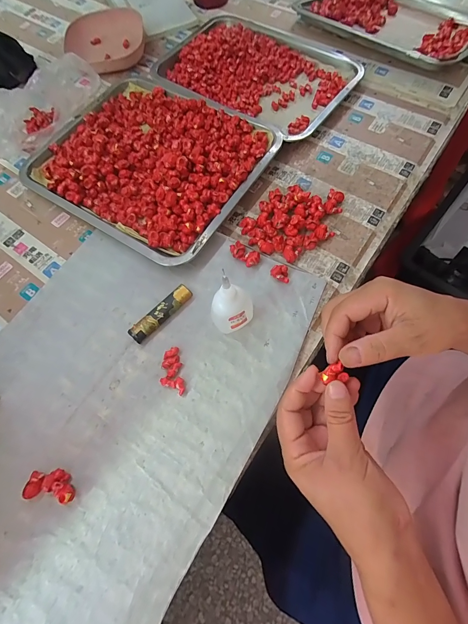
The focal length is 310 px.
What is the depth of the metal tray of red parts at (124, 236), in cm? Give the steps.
Edge pixels: (19, 177), (281, 136)
True size ~ 37.2 cm
Size in pixels = sqrt((281 - 19)**2 + (177 - 136)**2) = 265 px
Distance from the camera = focal length * true size / size in pixels = 310 * 37.2 / 265 = 43.5 cm
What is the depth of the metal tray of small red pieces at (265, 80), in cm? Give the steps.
Edge pixels: (152, 68), (363, 75)
True size ~ 34.8 cm
Size in pixels = sqrt((363 - 152)**2 + (75 - 68)**2) = 211 px
Distance from the camera = focal length * true size / size in pixels = 310 * 34.8 / 211 = 51.1 cm
